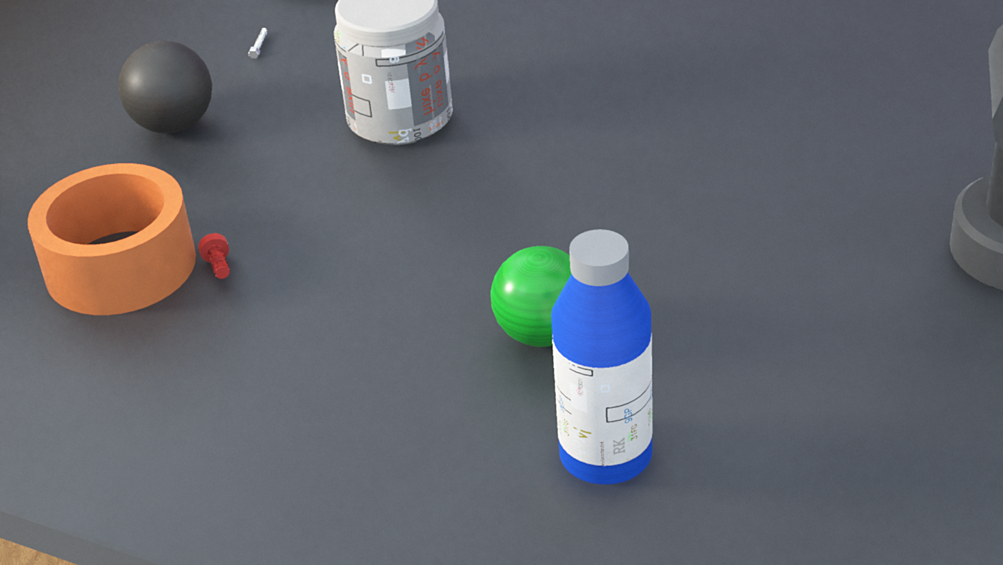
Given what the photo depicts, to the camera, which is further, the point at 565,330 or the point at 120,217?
the point at 120,217

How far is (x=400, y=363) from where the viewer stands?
39.56 inches

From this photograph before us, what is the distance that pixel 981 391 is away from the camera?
954 mm

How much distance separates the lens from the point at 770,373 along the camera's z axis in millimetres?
977

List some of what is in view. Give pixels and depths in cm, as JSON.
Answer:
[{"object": "bolt", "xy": [216, 253], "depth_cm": 107.7}]

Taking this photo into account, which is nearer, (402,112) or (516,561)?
(516,561)

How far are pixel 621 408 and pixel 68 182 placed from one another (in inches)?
16.85

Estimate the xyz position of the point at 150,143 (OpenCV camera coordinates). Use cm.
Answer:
(-25.6, -10.1, 120.7)

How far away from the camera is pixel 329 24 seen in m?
1.320

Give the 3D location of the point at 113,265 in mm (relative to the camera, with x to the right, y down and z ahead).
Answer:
(-242, -11, 1034)

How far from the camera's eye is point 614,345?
852 millimetres

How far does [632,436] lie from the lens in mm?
899

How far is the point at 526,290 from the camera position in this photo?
96.9 centimetres

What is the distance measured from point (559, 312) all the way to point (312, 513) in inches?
7.19

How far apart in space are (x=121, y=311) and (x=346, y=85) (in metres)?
0.233

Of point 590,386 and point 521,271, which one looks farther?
point 521,271

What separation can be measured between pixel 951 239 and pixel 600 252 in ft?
1.017

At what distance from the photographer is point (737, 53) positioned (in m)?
1.249
